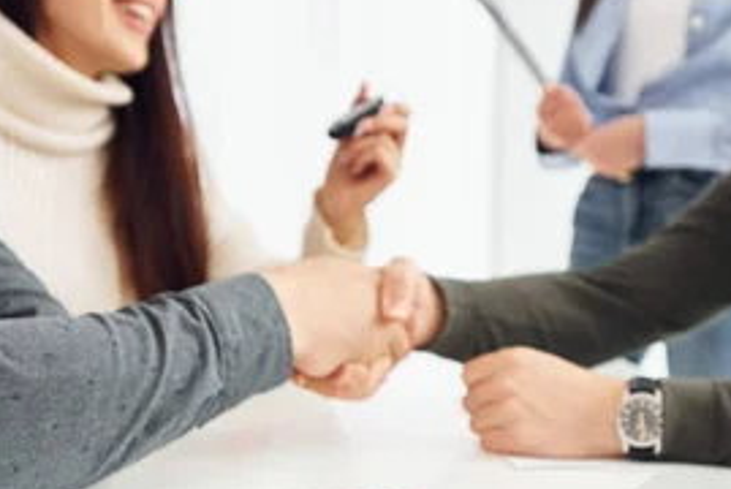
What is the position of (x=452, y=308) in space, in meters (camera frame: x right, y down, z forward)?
(0.10, 0.07, 1.30)

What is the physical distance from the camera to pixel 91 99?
1.73 meters

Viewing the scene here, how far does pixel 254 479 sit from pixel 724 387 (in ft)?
1.32

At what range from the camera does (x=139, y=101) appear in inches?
71.8

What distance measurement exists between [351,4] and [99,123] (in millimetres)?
2249

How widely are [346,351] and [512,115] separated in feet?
9.68

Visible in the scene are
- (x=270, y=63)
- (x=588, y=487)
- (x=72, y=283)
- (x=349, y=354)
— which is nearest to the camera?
(x=588, y=487)

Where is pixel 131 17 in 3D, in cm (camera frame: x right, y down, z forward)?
(-35, -34, 179)

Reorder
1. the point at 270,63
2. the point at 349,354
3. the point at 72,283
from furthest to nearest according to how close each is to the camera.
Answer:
1. the point at 270,63
2. the point at 72,283
3. the point at 349,354

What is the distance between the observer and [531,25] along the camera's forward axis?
3850 mm

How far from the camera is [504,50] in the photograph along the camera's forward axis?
387 centimetres

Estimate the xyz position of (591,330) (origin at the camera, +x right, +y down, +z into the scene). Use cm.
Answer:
(26, 10, 134)

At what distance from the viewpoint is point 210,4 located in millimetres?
3869

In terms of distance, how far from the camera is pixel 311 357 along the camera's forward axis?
98 cm

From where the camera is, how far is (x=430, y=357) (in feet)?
4.78

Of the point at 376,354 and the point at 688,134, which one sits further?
the point at 688,134

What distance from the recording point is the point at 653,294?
1365mm

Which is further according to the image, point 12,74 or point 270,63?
point 270,63

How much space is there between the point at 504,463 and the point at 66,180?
40.8 inches

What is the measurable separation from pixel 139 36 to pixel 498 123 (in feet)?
7.44

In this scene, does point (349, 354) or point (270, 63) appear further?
point (270, 63)

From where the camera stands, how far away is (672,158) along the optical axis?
1.80m

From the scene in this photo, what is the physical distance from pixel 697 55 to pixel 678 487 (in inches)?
47.0
